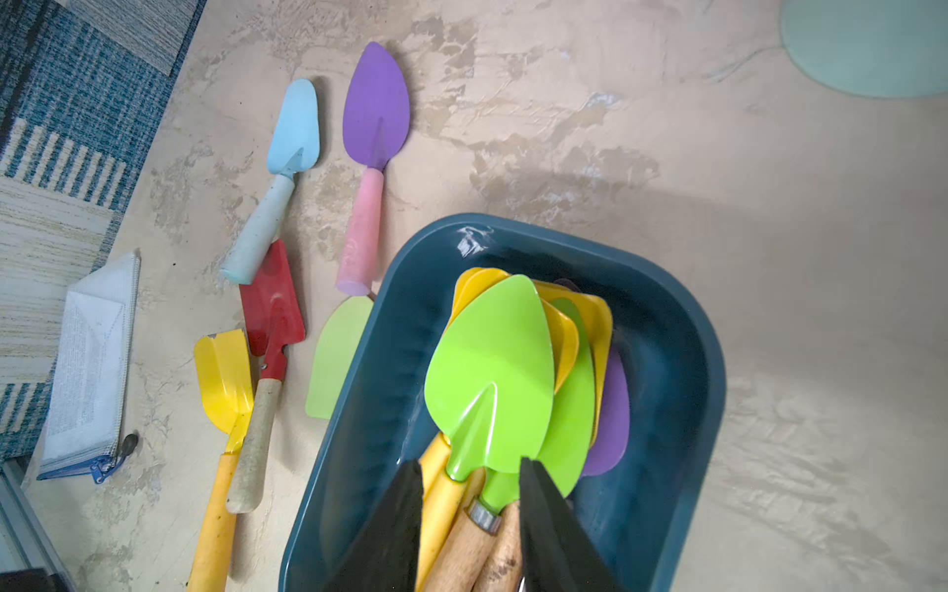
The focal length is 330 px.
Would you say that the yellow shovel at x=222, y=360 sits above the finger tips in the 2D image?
Yes.
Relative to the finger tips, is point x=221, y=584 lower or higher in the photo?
Point x=221, y=584 is lower in the photo.
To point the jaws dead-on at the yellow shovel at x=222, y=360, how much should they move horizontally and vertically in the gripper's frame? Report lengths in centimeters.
It's 22.6 centimeters to the left and 10.0 centimeters down in the gripper's frame.
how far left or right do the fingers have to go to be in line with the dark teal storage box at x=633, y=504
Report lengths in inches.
Looks like 3.3 inches to the right.
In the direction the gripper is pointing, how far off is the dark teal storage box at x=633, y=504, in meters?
Still 0.046 meters.
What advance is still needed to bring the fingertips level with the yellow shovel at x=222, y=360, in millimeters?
Approximately 182 millimeters.
